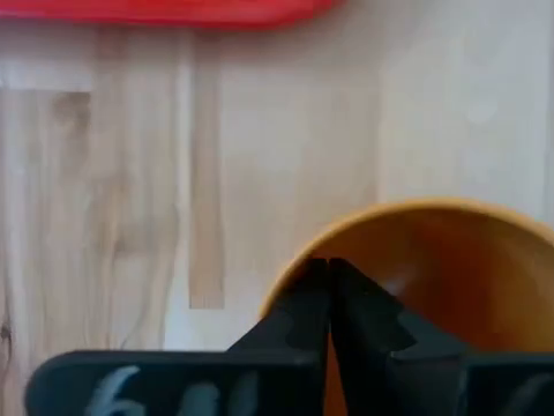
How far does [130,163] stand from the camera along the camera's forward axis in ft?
0.532

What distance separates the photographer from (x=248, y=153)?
164mm

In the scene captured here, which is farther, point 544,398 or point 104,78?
point 104,78

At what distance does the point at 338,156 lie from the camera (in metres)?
0.165

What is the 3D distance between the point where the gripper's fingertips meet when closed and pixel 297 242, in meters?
0.059

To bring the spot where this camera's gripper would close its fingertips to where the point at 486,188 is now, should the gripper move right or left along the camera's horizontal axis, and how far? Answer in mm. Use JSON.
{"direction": "right", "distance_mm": 81}

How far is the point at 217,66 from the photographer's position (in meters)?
0.161

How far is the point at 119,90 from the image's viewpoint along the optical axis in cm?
16.0

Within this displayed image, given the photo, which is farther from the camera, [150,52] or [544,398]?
[150,52]

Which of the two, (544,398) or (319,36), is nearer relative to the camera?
(544,398)

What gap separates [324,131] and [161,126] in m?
0.070

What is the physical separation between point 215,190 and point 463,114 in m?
0.117

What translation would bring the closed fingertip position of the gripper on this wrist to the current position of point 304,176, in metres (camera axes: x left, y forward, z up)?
(0.004, 0.056, 0.034)

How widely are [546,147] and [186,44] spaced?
6.68 inches

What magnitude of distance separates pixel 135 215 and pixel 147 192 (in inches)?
0.44

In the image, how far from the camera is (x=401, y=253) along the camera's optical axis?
154 mm

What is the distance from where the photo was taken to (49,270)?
164 mm

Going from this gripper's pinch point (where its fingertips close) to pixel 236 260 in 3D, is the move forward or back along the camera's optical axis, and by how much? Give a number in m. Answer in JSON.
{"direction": "forward", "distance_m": 0.057}

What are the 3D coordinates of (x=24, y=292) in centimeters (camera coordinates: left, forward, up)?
(10.7, 16.4, -3.6)

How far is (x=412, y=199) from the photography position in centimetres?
16.7

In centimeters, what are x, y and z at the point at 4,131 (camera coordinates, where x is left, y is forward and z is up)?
(11.3, 16.0, 3.2)

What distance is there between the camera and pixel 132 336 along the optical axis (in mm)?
166

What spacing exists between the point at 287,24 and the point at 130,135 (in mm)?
82

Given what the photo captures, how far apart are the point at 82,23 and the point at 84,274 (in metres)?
0.105

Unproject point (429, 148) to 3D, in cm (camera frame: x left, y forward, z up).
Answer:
(-6.9, 16.6, 2.7)
